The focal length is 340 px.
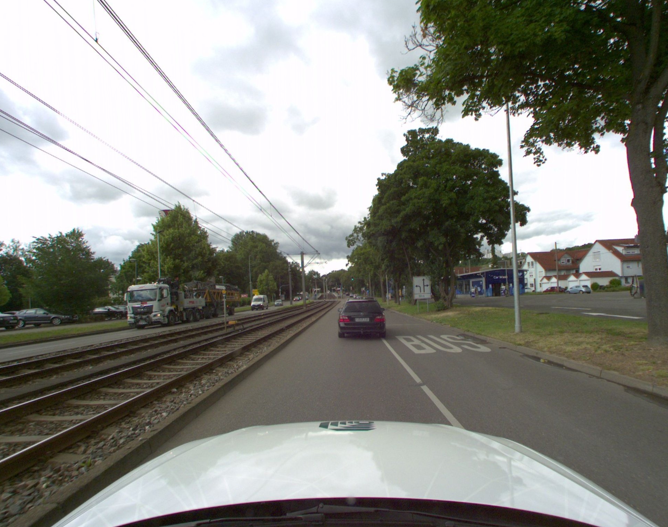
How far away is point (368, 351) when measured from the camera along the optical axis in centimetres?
932

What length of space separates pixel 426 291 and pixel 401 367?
59.0 ft

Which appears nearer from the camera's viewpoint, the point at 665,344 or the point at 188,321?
the point at 665,344

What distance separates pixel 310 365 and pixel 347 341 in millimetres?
4065

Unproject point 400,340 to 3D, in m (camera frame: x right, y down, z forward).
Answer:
(2.27, 2.63, 11.22)

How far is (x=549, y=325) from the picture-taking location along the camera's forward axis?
36.0 ft

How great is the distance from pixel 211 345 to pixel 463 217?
56.9 ft

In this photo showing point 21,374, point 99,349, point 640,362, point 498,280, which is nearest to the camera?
point 640,362

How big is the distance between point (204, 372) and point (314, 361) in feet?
8.31

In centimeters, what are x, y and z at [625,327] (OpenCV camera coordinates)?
(809, 174, 896)

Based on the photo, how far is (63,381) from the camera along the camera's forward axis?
6.25 metres

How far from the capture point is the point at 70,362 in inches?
366

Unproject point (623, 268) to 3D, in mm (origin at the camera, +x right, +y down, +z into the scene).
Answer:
(53466, 984, 60660)

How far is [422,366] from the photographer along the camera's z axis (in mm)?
7051

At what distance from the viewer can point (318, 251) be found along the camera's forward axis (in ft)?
143

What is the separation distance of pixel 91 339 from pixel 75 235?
58.0ft

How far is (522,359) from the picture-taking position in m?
7.53

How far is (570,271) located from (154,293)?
3429 inches

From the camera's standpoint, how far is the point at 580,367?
6270mm

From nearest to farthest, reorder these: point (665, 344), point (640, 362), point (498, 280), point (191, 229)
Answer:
point (640, 362), point (665, 344), point (191, 229), point (498, 280)

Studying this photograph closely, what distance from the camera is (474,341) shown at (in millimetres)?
10683

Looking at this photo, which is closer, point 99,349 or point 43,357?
point 43,357

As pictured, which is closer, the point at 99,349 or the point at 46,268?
the point at 99,349
